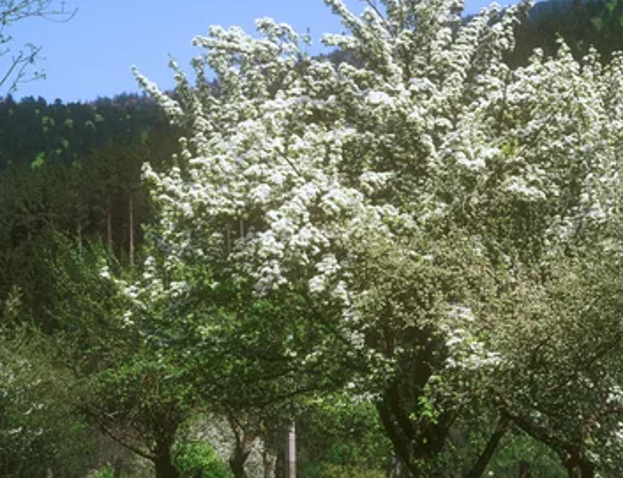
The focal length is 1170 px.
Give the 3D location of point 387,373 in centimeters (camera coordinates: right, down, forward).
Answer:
(136, 241, 2103)

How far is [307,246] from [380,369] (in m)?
2.58

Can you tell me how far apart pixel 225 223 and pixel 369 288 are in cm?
372

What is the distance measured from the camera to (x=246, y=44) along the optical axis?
25171 millimetres

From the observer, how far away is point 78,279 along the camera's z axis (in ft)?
138

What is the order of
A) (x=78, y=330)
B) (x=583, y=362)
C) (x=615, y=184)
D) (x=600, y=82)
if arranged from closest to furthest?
(x=583, y=362) → (x=615, y=184) → (x=600, y=82) → (x=78, y=330)

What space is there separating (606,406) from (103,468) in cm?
2436

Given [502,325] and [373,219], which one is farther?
[373,219]

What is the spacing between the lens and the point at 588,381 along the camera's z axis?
17.3 meters

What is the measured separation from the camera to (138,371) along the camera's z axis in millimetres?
28752

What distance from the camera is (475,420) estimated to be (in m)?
21.7

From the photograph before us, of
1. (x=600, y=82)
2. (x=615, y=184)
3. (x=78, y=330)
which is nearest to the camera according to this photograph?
(x=615, y=184)

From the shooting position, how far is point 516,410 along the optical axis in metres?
18.0

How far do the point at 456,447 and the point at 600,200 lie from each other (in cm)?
597

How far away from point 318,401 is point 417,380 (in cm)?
244

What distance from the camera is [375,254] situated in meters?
20.3

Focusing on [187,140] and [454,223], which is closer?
[454,223]

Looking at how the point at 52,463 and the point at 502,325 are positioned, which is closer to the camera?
the point at 502,325

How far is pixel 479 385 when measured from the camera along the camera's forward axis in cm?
1800

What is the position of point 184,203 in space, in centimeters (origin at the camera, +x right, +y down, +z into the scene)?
(-242, -67, 2254)

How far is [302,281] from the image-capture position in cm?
2139

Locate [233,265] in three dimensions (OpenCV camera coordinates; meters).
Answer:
(-1.45, 0.50, 22.11)

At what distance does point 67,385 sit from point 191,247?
561 inches
